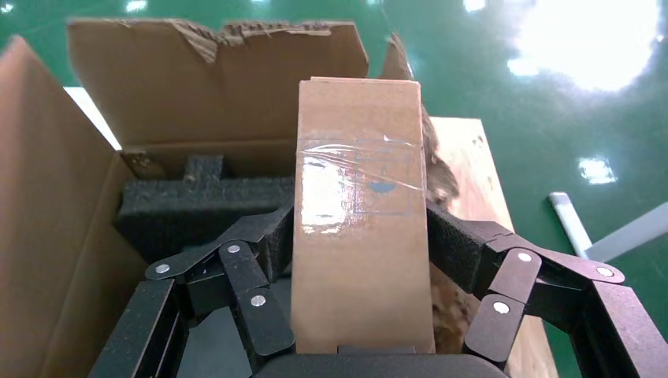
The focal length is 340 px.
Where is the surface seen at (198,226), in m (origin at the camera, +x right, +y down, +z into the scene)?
(-0.153, 0.037, 0.381)

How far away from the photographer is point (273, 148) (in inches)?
16.12

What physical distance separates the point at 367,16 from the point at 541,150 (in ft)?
3.48

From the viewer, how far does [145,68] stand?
0.31m

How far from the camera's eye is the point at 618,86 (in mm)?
1700

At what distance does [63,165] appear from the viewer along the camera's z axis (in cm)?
29.7

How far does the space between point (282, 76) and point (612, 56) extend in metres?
2.20

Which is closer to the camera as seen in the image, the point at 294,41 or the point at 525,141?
the point at 294,41

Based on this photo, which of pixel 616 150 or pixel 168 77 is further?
pixel 616 150

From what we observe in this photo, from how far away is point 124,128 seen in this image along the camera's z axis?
366mm

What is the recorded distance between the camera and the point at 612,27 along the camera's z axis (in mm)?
1919

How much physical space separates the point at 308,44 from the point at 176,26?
11.1 centimetres

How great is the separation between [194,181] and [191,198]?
0.070 feet

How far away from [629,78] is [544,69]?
464 millimetres

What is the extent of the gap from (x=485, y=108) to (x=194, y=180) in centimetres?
145.8

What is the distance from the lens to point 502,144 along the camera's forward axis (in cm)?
143.5

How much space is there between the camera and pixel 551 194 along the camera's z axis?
1.33 m

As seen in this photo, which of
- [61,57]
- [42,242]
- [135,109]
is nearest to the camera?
[42,242]

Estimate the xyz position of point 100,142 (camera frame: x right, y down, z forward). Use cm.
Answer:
(-24.2, -5.2, 34.9)

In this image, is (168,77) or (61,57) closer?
(168,77)

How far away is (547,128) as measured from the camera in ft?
4.95

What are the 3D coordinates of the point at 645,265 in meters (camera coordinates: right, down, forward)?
(1.102, 0.260, 1.212)

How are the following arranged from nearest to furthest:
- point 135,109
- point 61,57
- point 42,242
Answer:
point 42,242 → point 135,109 → point 61,57
